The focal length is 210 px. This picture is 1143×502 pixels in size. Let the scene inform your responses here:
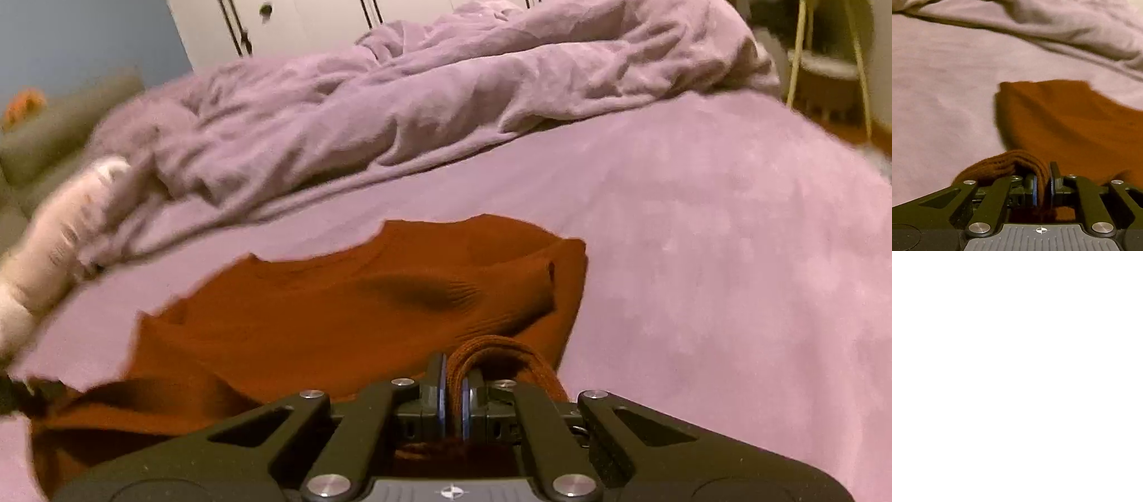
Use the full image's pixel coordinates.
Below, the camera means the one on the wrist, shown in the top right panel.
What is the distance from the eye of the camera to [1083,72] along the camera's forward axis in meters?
0.439

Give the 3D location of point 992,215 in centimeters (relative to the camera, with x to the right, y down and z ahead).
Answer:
(-1.0, 3.2, 7.1)

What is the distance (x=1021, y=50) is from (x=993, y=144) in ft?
0.868

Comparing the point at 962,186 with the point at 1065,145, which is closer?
the point at 962,186

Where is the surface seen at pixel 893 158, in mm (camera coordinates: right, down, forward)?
(-144, 38, 208)

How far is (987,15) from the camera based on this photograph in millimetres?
466

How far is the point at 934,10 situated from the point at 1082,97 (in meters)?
0.428

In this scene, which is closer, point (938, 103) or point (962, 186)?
point (962, 186)

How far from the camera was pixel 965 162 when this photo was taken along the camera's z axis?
9.13 inches

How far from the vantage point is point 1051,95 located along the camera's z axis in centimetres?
32.9

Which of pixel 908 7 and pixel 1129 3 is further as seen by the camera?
pixel 1129 3

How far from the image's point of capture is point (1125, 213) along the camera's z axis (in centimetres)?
6.8

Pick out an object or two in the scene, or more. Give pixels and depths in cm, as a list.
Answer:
- purple bed sheet (900, 100): 26.8 cm
- rust-brown knitted garment (1096, 133): 28.3 cm

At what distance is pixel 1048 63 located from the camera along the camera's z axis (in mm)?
432

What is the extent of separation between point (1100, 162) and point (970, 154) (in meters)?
0.155

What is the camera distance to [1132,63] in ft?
1.608

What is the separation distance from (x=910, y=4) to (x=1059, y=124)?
0.501 metres

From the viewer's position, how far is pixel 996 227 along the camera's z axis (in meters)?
0.064
